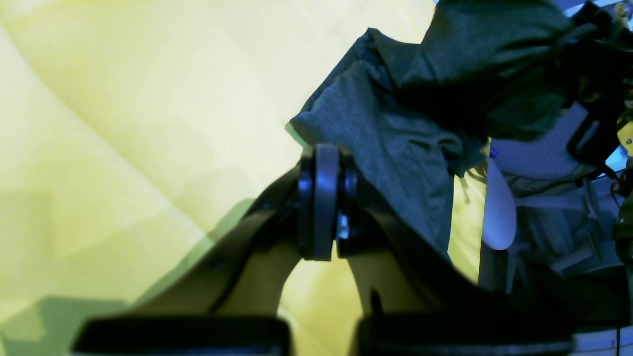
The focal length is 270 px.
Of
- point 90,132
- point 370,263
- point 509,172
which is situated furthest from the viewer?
point 509,172

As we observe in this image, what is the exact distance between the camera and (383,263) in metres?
0.07

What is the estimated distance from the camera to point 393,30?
37.4cm

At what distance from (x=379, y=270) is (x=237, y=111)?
14.6 cm

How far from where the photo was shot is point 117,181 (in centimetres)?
12.3

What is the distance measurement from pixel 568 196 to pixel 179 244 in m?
1.76

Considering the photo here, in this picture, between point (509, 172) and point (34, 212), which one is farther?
point (509, 172)

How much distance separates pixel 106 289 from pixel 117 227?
1.02 inches

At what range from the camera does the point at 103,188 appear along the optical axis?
0.389 ft

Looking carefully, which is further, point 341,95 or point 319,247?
point 341,95

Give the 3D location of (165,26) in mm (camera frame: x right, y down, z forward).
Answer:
(-96, -95, 164)

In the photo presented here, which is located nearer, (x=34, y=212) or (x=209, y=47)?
(x=34, y=212)

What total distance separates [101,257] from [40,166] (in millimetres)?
44

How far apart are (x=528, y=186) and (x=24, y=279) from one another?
1.89 meters

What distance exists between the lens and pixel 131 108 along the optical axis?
0.14m

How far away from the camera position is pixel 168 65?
15.9 centimetres

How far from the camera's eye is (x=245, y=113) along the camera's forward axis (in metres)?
0.18

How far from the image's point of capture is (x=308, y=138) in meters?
0.21

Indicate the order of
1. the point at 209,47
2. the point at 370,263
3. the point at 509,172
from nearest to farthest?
the point at 370,263
the point at 209,47
the point at 509,172

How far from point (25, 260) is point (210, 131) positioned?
99mm

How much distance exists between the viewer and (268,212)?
8.3cm

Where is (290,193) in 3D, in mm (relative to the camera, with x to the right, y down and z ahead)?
(-11, 4, 93)

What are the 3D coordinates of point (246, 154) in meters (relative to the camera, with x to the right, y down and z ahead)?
(-0.049, -0.017, 0.174)
